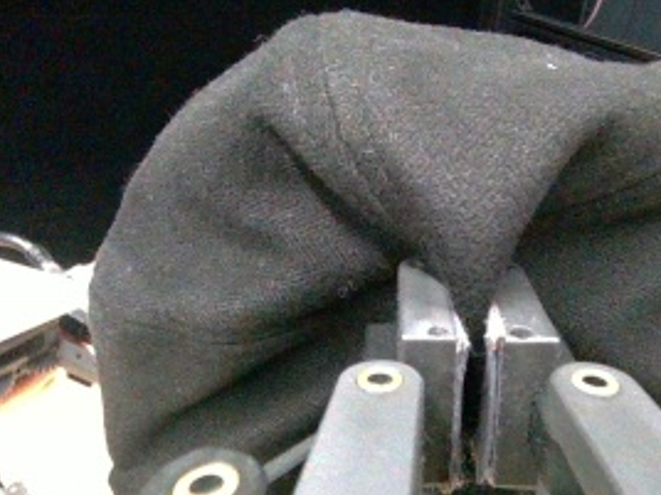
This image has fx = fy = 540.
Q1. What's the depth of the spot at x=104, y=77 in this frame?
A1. 1121 mm

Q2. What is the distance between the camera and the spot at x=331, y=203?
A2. 91 mm

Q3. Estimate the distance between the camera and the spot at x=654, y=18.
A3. 1207 mm

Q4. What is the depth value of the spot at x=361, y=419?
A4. 60 mm

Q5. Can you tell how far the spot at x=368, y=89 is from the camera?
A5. 84 mm

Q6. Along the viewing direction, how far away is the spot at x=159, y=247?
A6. 97 mm

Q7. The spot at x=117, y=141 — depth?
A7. 1194 mm

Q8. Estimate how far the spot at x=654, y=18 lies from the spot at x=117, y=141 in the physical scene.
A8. 1271 mm

